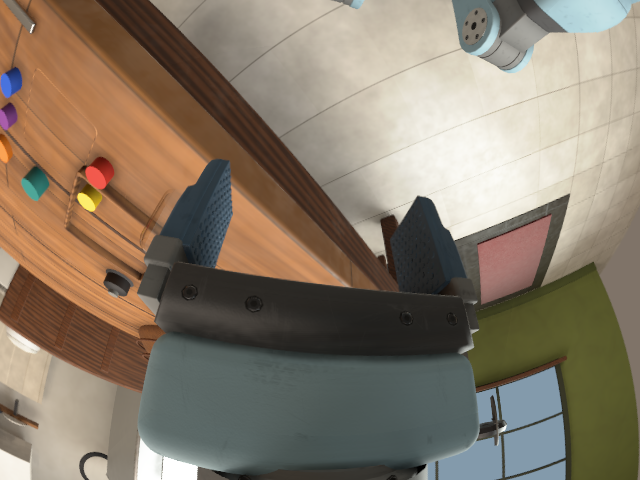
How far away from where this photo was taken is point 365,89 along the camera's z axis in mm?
834

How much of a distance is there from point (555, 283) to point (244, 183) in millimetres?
3424

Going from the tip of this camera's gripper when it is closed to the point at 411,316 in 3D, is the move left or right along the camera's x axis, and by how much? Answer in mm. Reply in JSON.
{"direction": "right", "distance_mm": 27}

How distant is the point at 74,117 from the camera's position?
14.5cm

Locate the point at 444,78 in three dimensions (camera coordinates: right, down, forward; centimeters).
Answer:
(49.0, -63.6, 75.6)

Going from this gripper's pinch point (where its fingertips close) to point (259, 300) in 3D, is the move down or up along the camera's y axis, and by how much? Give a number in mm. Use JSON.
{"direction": "down", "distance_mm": 35}

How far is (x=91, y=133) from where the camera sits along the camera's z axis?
164 millimetres

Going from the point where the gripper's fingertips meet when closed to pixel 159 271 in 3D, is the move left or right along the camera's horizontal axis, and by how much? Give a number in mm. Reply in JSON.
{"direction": "left", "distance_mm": 51}

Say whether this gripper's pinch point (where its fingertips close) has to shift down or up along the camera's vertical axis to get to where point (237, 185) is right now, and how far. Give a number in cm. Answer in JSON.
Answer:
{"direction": "up", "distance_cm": 3.4}

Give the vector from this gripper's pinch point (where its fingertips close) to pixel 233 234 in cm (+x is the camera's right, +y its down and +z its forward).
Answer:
(-10.3, 1.3, 15.4)

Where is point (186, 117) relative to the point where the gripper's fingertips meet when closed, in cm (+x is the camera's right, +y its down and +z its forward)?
(-12.4, -9.4, 5.9)

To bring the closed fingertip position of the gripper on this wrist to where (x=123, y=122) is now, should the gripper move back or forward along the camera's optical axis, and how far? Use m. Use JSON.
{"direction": "forward", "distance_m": 0.033}

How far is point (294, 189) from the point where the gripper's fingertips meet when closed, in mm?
273

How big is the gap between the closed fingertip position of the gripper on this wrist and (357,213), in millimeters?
1254

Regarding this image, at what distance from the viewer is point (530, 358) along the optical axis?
1.82 meters

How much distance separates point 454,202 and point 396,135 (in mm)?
563

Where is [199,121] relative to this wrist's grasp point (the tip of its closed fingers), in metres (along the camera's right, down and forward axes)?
(-0.117, -0.095, 0.074)

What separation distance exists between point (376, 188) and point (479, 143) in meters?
0.58

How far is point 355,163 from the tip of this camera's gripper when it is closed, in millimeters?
1049

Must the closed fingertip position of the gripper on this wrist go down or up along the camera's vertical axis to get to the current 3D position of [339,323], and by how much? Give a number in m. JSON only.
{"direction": "down", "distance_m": 0.041}
